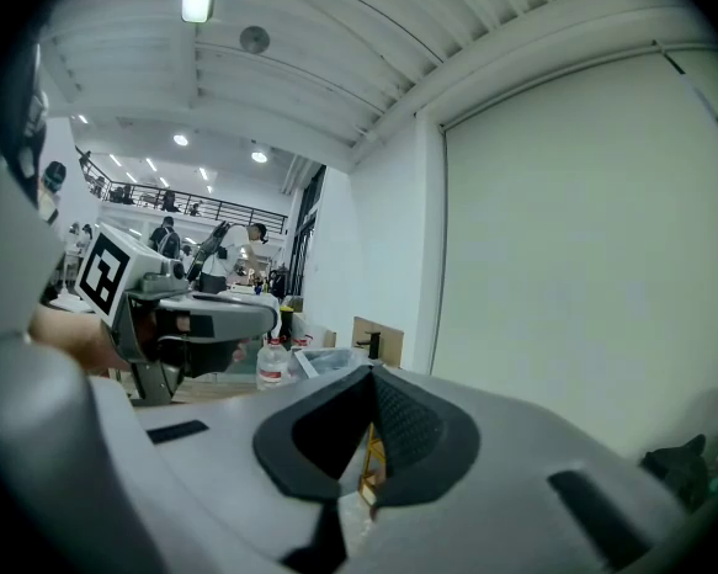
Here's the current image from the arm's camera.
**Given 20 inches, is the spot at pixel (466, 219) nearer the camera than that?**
No

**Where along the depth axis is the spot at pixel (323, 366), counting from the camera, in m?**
Its depth is about 1.193 metres.

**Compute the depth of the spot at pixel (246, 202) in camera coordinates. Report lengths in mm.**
Approximately 5734 millimetres.

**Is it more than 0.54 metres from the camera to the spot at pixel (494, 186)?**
Yes

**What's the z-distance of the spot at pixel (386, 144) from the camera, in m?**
1.494 metres.

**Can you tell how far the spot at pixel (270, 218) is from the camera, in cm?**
621.1 centimetres, roughly.

